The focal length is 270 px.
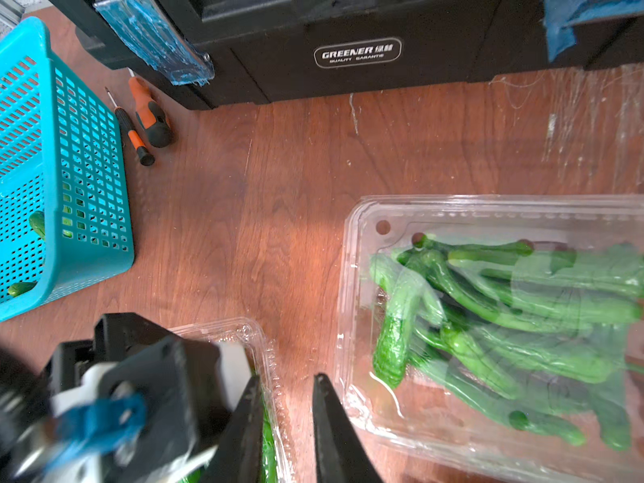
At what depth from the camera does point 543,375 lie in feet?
0.585

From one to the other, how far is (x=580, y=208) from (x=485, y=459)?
0.169m

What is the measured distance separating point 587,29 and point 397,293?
18.0cm

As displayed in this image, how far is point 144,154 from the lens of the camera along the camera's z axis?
0.290 m

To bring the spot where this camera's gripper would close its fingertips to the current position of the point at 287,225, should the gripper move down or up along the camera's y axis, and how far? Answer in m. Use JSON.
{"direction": "up", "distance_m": 0.064}

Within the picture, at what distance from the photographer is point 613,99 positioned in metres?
0.202

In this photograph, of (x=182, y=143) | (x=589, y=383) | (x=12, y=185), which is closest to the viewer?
(x=589, y=383)

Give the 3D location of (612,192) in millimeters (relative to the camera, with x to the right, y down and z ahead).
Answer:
(187, -29, 196)

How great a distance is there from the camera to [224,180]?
271 mm

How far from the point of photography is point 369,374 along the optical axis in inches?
8.52

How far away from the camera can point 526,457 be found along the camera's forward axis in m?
0.190

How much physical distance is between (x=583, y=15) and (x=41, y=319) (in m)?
0.568

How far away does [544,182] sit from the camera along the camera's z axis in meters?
0.205

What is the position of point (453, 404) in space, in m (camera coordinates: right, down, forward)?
(0.091, 0.107, 0.202)

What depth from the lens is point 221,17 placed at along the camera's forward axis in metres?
0.162

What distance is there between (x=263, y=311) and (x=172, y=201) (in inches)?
6.19

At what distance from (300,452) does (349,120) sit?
0.266 meters

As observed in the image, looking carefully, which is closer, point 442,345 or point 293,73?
point 442,345

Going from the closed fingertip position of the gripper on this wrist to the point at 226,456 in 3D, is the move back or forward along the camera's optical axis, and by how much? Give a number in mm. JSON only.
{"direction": "back", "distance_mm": 34}

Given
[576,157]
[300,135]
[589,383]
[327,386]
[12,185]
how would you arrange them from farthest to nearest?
1. [12,185]
2. [300,135]
3. [576,157]
4. [589,383]
5. [327,386]

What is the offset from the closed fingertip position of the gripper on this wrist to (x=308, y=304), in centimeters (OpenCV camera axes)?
(-0.3, 0.1, 14.0)

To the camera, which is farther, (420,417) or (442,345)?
(420,417)

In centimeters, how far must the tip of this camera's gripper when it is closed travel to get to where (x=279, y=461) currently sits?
18.0

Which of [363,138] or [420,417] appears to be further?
[363,138]

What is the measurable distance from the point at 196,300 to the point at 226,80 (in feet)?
0.644

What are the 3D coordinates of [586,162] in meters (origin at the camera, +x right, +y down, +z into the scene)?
(0.176, -0.050, 0.201)

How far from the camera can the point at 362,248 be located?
229 millimetres
